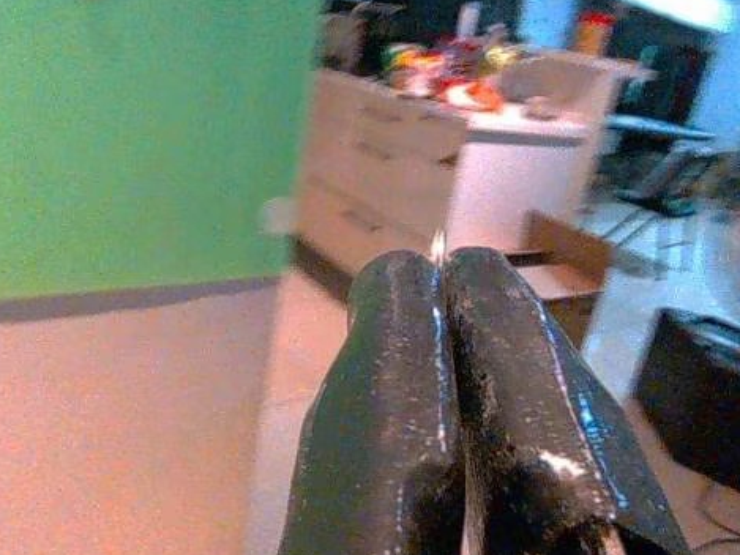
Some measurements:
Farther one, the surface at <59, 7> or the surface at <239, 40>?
The surface at <239, 40>
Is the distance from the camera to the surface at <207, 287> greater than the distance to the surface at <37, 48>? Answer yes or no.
Yes
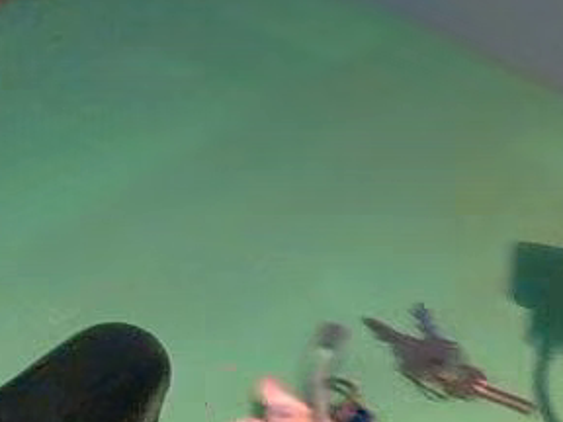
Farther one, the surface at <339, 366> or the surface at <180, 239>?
The surface at <180, 239>
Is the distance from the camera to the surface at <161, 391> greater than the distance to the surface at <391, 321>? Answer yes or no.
No
